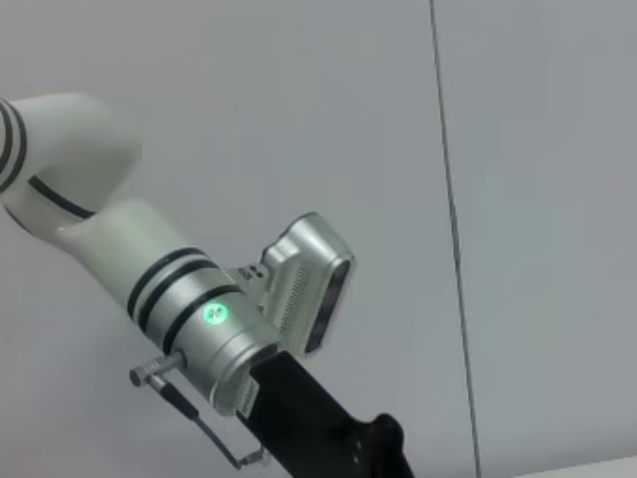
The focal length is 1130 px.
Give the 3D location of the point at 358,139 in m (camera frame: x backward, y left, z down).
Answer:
(-0.889, -0.032, -0.078)

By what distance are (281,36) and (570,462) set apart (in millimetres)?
420

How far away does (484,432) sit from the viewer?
0.922m

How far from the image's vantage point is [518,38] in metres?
0.915

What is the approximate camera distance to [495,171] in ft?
3.005

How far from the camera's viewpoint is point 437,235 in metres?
0.907

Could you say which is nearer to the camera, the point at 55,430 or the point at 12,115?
the point at 12,115

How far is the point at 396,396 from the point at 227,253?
178 millimetres

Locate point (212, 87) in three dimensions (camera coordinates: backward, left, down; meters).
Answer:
(-0.862, 0.080, -0.115)

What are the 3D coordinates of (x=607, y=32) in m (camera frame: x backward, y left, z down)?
(-0.932, -0.236, -0.168)

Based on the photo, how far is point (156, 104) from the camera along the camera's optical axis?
85.3cm

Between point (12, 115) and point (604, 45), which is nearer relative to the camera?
point (12, 115)

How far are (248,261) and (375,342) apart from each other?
0.399 feet

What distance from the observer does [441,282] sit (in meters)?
0.909

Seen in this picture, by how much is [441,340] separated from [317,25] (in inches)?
10.53

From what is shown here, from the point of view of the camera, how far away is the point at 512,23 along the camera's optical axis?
2.995 feet

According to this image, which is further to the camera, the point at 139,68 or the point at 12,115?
the point at 139,68

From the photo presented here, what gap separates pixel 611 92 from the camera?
36.83 inches

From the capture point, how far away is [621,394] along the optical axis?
3.112 ft

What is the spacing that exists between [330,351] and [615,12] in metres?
0.362

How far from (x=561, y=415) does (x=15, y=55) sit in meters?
0.515
